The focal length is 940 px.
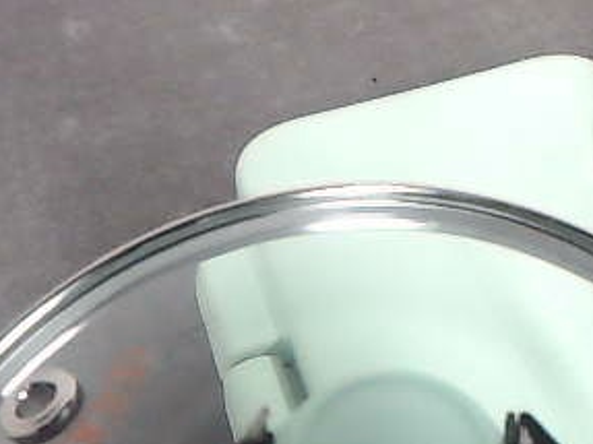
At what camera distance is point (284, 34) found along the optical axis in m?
0.524

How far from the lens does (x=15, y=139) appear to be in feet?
1.592

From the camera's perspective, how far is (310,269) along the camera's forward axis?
0.186 metres

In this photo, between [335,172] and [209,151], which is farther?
[209,151]

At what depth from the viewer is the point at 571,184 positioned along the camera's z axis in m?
0.342

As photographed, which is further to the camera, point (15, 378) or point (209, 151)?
point (209, 151)

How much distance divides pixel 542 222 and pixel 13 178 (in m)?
0.340

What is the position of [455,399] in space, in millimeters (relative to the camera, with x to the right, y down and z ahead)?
(19, 21, 111)

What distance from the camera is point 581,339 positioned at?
6.86 inches

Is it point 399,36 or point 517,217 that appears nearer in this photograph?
point 517,217

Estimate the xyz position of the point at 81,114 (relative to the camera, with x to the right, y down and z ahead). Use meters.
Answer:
(-0.109, -0.055, 0.493)

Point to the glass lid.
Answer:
(129, 393)

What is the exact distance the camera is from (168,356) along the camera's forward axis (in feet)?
0.580

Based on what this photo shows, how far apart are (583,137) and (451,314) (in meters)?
0.200

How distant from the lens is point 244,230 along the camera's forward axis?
0.189m

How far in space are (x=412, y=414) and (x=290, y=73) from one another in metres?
0.409

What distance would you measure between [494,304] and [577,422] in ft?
0.090

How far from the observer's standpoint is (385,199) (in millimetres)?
191
